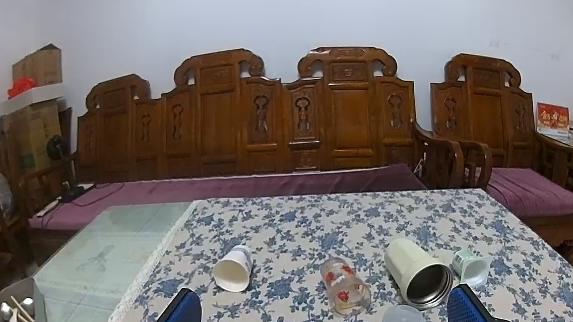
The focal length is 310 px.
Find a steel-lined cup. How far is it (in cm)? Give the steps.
Position in the image: (405, 259)
Edges: (401, 292), (429, 254)
Size in pixels = √((429 − 401)² + (292 − 254)²) = 47 px
Physical size ≈ 7.7 cm
Depth = focal length × physical size ÷ size in pixels = 310 × 7.7 ÷ 47 = 50.8 cm
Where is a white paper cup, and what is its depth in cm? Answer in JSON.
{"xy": [231, 272], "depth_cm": 54.5}
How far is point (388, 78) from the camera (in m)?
1.534
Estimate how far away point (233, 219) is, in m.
0.838
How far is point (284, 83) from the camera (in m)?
1.544
